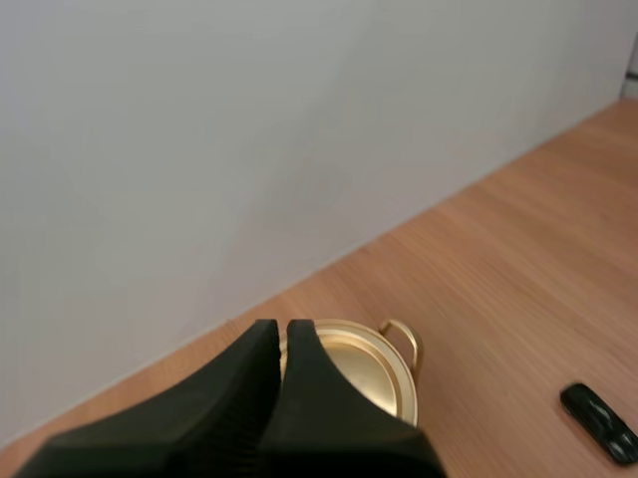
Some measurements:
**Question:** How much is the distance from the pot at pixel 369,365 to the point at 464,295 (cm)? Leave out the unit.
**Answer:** 17.3

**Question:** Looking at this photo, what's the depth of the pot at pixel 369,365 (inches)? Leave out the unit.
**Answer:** 14.1

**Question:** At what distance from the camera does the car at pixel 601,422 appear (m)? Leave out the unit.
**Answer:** 0.322

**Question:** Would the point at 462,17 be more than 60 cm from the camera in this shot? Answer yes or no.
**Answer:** No.

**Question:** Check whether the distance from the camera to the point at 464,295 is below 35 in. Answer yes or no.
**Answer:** Yes.

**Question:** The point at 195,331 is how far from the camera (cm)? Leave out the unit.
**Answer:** 51.2

